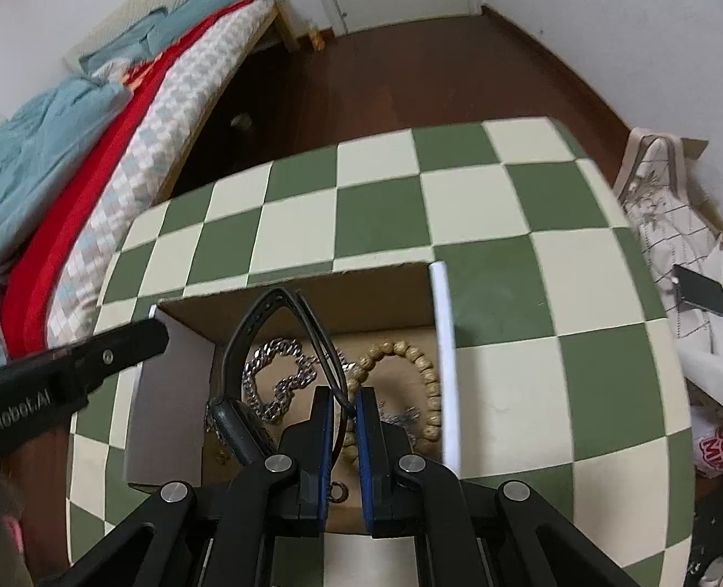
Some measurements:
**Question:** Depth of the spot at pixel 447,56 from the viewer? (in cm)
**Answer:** Approximately 121.4 cm

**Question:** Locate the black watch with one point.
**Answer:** 237,419

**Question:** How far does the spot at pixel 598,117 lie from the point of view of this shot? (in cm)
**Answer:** Approximately 83.8 cm

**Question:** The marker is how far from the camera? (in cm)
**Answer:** I can't spot any marker.

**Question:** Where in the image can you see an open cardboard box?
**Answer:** 374,295

